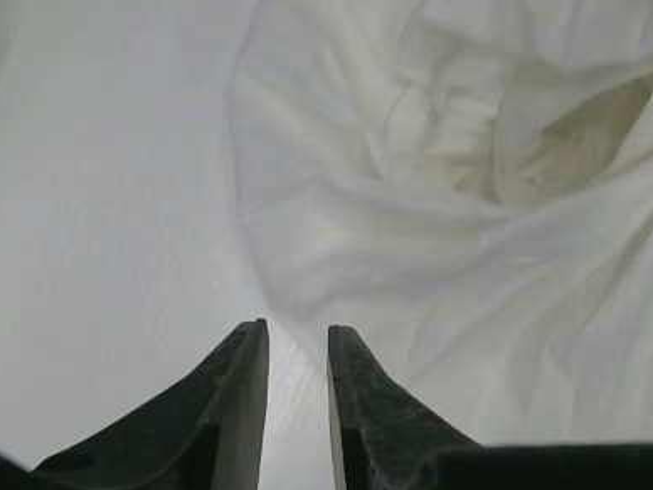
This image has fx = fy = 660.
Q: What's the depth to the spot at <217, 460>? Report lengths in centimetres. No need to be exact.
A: 9 cm
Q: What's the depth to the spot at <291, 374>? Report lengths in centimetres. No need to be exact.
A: 30 cm
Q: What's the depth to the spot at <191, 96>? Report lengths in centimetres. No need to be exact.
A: 30 cm
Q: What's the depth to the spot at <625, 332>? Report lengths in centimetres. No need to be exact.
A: 25 cm
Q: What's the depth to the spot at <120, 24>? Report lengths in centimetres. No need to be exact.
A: 30 cm
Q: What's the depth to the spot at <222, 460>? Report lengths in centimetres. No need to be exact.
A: 9 cm
